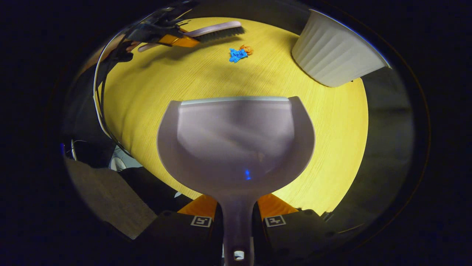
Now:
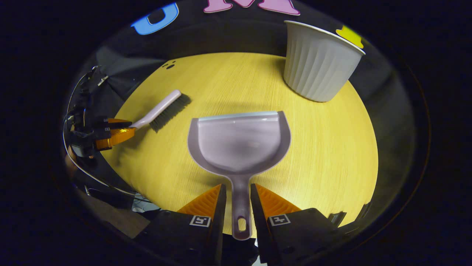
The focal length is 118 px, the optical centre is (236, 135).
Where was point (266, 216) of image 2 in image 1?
on the gripper
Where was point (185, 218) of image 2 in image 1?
on the gripper
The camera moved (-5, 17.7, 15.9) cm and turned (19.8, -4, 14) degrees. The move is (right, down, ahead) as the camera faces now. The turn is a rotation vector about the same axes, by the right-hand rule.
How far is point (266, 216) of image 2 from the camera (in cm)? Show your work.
In image 1: it moves with the camera, so can't triangulate
Depth by eye: about 7.5 cm
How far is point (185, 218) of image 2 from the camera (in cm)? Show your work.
In image 1: it moves with the camera, so can't triangulate
Depth by eye: about 6.2 cm
